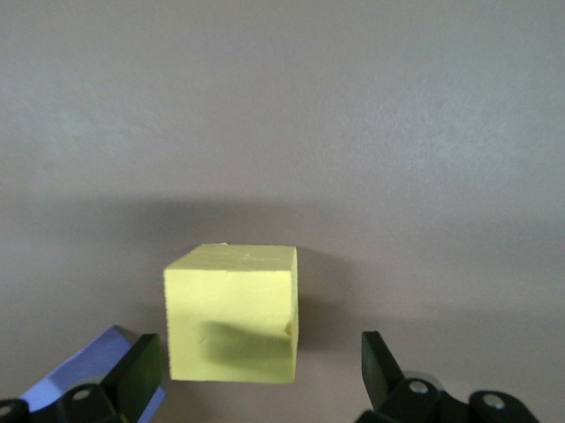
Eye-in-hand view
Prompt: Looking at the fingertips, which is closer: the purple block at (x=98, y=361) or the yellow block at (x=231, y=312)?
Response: The yellow block.

